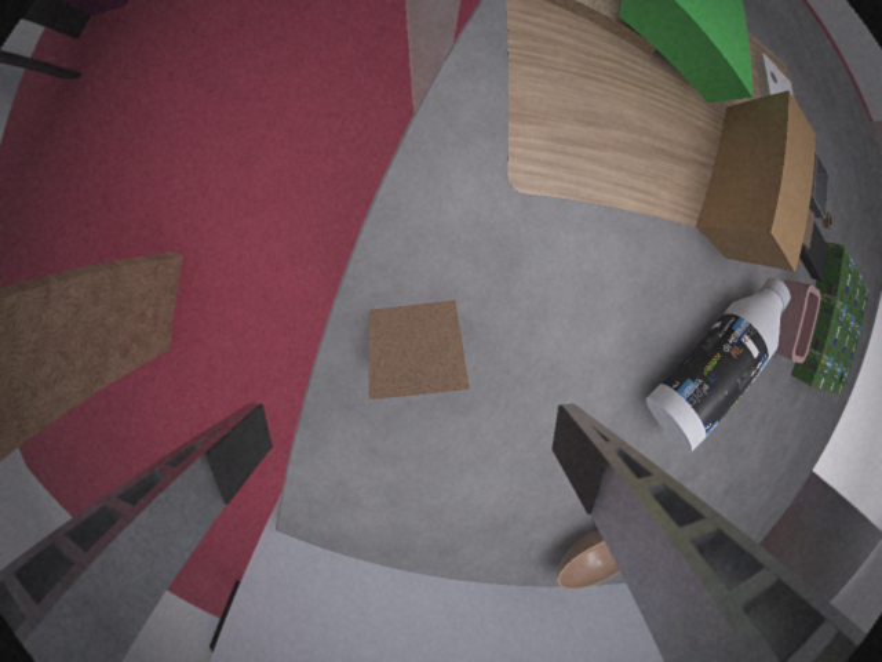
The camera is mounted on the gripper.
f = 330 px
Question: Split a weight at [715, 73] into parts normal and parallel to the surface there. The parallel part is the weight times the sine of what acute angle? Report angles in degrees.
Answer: about 90°

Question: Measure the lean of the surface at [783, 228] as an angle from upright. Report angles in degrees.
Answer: about 90°

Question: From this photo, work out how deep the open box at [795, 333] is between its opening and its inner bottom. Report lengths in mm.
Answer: about 28 millimetres

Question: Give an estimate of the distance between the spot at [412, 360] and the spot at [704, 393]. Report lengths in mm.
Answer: about 200 millimetres

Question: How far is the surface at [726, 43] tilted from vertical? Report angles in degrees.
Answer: about 78°

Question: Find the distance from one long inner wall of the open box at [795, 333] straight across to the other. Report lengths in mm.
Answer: about 38 millimetres

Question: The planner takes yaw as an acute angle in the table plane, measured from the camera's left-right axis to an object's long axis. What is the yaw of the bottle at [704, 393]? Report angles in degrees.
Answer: about 42°

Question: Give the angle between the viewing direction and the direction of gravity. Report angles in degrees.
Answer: about 16°

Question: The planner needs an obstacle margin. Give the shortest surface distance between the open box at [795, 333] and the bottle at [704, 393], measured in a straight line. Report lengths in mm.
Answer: about 52 millimetres

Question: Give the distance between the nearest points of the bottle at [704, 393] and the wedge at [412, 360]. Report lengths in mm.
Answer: about 144 millimetres

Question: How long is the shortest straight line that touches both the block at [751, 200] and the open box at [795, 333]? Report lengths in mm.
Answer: about 116 millimetres

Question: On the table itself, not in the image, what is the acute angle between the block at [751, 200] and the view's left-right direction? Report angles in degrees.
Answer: about 65°

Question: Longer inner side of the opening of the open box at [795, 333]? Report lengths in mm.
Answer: about 68 millimetres

